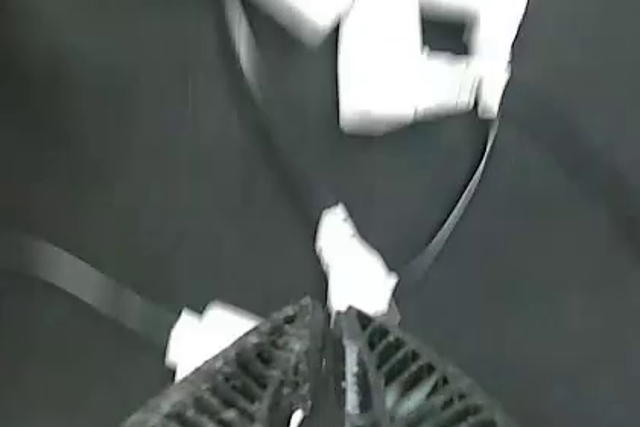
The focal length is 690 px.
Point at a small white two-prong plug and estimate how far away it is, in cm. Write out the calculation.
Pixel: (354, 265)
Edges: (322, 268), (380, 255)
Apparent size = √((380 − 322)² + (268 − 255)²) = 59 px
Physical size ≈ 2.6 cm
Distance from the camera = focal length × physical size / apparent size = 690 × 2.6 / 59 = 30.4 cm
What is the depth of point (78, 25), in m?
0.265
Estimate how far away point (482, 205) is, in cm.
31.2
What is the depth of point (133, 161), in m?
0.271
